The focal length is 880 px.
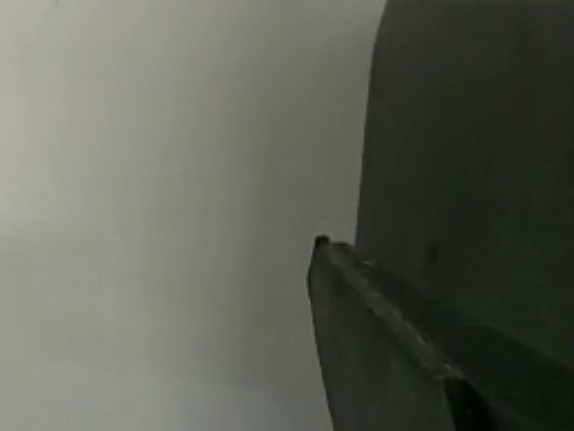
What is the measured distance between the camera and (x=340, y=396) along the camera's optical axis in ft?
0.45

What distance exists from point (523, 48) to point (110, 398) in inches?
8.00

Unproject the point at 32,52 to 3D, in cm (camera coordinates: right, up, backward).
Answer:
(-9.8, 6.3, -32.4)

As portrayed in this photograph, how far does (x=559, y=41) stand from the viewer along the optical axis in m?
0.19

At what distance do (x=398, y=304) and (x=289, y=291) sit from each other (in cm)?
22.7

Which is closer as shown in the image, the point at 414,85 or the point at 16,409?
the point at 414,85

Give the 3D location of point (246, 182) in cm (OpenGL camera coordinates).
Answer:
(-1.6, 1.3, -33.7)

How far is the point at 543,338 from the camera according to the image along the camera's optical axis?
0.19 metres

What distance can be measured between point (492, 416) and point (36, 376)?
0.895 feet

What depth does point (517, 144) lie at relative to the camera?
20.2cm

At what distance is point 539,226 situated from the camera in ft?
0.62

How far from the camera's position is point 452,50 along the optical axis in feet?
0.79

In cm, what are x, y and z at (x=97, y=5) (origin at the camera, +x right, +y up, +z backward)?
(-7.3, 8.1, -32.8)

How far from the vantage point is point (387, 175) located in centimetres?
29.2

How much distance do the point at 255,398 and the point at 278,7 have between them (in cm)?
15.0

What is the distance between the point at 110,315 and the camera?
32.9 centimetres

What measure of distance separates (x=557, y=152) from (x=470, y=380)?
0.347ft

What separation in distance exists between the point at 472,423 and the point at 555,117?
0.12 metres

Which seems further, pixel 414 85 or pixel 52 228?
pixel 52 228

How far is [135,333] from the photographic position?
330mm

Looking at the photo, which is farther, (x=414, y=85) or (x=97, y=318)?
(x=97, y=318)
